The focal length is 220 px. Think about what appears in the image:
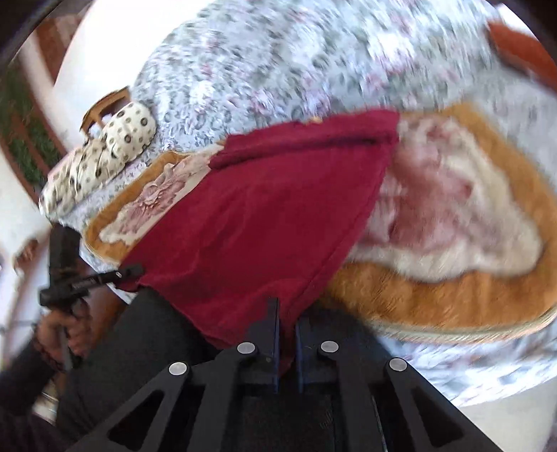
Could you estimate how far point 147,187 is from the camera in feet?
2.072

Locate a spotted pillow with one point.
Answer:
[101, 156]

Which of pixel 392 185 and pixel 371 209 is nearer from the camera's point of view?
pixel 371 209

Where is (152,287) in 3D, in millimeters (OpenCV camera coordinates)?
(-148, 69, 220)

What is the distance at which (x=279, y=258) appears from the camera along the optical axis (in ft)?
0.650

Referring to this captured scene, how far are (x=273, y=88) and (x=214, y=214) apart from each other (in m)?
0.439

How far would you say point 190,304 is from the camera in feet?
0.634

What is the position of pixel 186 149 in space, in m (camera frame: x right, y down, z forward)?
(-0.350, -0.299, 0.757)

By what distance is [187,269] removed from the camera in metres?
0.228

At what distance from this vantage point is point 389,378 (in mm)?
55

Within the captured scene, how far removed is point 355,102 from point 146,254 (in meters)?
0.546

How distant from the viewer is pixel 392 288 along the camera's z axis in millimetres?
153

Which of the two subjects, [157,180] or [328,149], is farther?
[157,180]

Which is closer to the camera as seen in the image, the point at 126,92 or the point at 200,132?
the point at 200,132

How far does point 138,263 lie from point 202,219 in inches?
4.65

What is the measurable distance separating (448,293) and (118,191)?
2.898ft

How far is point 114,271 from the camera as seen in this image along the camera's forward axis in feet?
0.799

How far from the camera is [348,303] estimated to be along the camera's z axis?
6.55 inches
